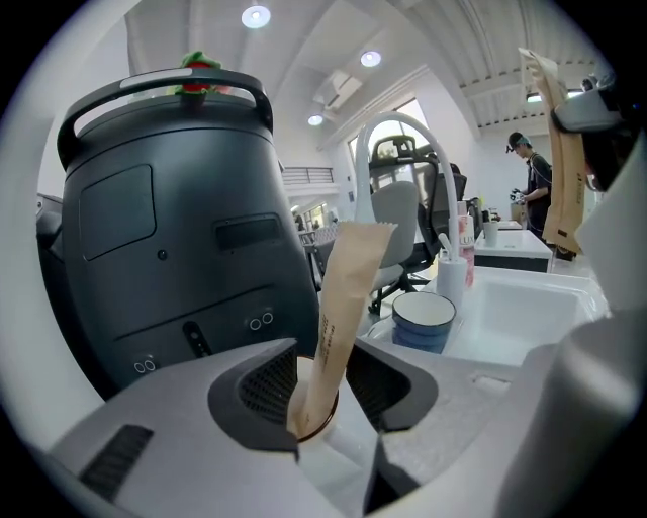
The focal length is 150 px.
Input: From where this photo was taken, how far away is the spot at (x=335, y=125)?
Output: Approx. 188.6 inches
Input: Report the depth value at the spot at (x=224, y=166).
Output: Approx. 8.6 inches
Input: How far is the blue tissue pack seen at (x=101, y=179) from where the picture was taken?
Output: No blue tissue pack in view
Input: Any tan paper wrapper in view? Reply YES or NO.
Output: YES
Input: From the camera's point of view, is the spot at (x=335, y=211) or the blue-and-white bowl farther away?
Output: The spot at (x=335, y=211)
